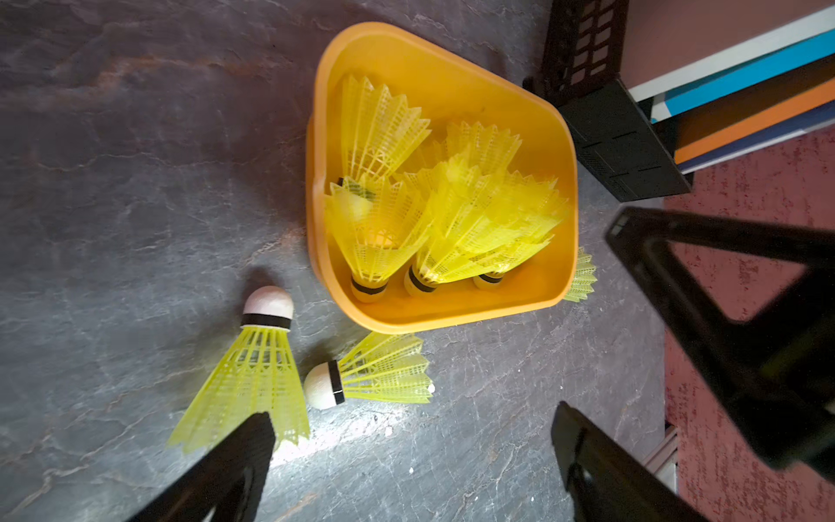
is the robot hand on the right or left of the orange storage box near (459,93) in this shot?
left
The gripper should line up with the yellow-green shuttlecock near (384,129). Does that mean moving down or up in the image?
up
Relative to the yellow-green shuttlecock near (384,129), how far left/right, up/down and forward/back is the orange storage box near (459,93), using the camera's directions? Measure in m. Use signs: + is right and up and forward.
0.052, 0.042, 0.040
